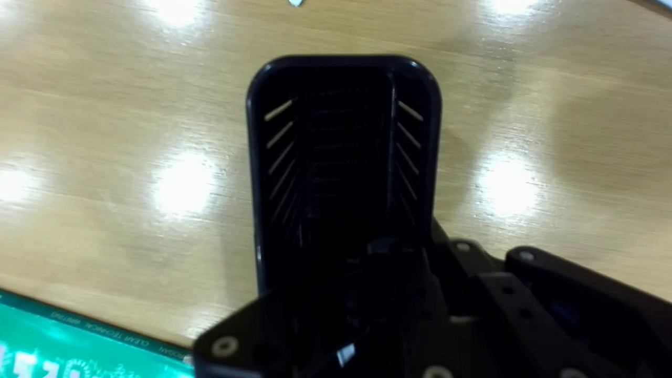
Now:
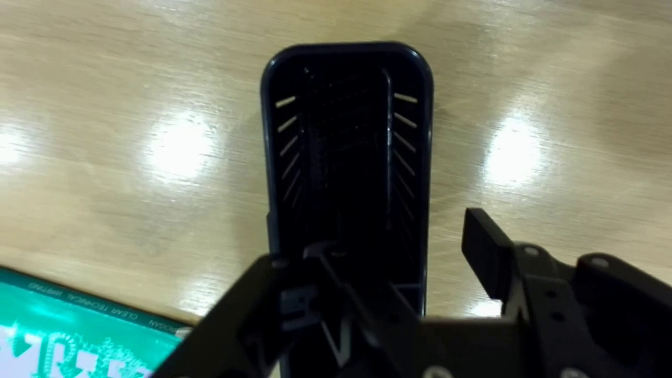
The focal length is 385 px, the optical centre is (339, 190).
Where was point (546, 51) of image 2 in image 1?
[511, 102]
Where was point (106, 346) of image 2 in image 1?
[118, 373]
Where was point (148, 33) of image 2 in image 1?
[170, 91]
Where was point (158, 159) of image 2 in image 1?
[174, 198]
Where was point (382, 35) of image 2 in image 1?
hidden
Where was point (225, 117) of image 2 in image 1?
[234, 161]
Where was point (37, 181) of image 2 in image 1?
[65, 218]
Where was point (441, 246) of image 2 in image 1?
hidden
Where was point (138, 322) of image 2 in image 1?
[149, 348]
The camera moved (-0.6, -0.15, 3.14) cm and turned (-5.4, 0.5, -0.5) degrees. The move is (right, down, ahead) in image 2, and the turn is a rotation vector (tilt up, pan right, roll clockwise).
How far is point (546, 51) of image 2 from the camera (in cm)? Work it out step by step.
Match in image 1: (511, 102)
Lens distortion: small
Corrected for the turn = (511, 102) rotated by (5.4, -0.5, 0.5) degrees = (512, 65)
Parallax in x = 512 − 546 = -34 px
Pixels from centre = 512 − 339 = 173 px
Depth = (focal length × move right − pixels from centre × move ahead) / parallax = (385 × (-0.6) − 173 × 3.14) / (-34) = (-231 − 543.22) / (-34) = -774.22 / (-34) = 22.8 cm
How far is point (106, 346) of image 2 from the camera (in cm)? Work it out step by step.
Match in image 1: (118, 373)
Lens distortion: small
Corrected for the turn = (118, 373) rotated by (5.4, -0.5, 0.5) degrees = (121, 329)
Parallax in y = 329 − 346 = -17 px
Pixels from centre = 329 − 190 = 139 px
Depth = (focal length × move down − pixels from centre × move ahead) / parallax = (385 × (-0.15) − 139 × 3.14) / (-17) = (-57.75 − 436.46) / (-17) = -494.21 / (-17) = 29.1 cm
